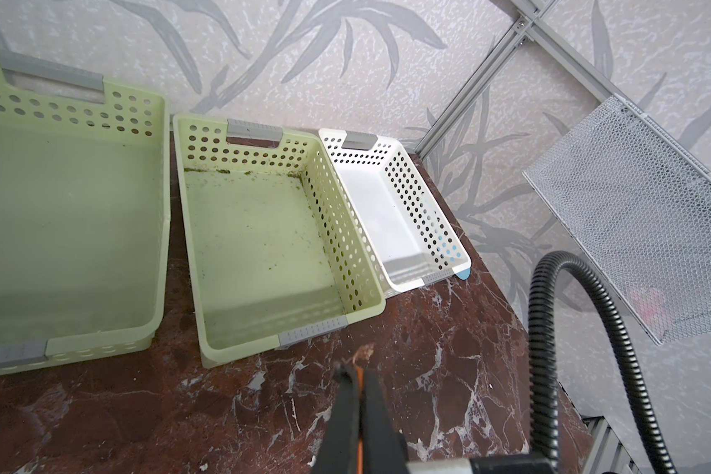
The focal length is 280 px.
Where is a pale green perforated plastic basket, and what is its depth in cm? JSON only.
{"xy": [66, 164], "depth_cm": 33.2}
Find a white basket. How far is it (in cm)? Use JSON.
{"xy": [418, 254], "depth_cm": 57.1}
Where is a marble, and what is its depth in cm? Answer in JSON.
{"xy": [138, 414], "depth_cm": 25.6}
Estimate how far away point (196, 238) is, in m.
0.36
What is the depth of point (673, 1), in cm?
46.9
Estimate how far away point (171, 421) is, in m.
0.27
